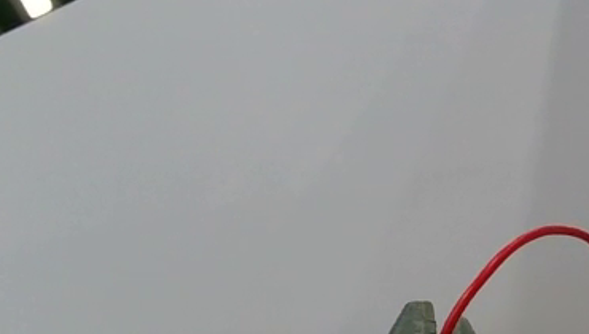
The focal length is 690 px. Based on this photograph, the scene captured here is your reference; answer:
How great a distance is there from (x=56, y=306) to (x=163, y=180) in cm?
14.6

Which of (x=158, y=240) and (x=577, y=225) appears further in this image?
(x=577, y=225)

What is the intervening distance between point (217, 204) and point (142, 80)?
0.13m

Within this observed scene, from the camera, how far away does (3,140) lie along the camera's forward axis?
2.215 feet

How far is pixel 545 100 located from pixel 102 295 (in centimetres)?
51.3

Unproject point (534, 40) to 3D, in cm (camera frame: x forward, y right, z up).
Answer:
(77.9, 27.7, 14.9)

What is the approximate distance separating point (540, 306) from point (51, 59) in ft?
1.81

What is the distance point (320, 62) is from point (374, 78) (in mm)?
59

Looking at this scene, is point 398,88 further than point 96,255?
Yes

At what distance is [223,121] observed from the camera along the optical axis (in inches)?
27.95

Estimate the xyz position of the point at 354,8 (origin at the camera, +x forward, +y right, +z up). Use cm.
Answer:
(74.8, 6.6, 16.6)

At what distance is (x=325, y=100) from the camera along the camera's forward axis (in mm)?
730

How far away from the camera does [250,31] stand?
0.73 m

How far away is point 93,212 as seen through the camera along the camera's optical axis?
0.68 meters

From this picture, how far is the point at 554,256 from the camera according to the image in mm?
749

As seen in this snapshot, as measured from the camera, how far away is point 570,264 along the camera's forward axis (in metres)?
0.75

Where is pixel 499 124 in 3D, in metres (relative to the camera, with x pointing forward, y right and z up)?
(0.759, 0.230, 0.049)

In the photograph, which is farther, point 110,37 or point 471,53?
point 471,53

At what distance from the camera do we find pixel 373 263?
714 millimetres

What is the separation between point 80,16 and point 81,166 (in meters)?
0.14

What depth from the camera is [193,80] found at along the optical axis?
27.96 inches
